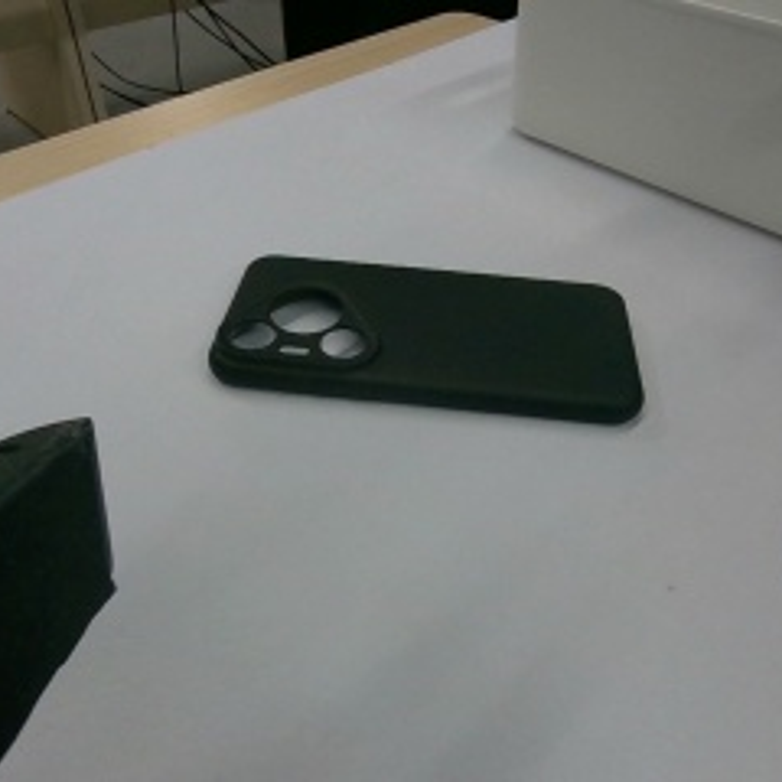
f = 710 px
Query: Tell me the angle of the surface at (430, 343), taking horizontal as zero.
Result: Roughly 1 degree.
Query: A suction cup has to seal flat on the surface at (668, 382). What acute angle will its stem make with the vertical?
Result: Roughly 0 degrees.
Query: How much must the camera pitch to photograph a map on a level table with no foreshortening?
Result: Roughly 45 degrees.
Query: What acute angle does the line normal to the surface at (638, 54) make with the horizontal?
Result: Roughly 2 degrees.
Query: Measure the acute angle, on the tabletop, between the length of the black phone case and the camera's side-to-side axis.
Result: Roughly 5 degrees.
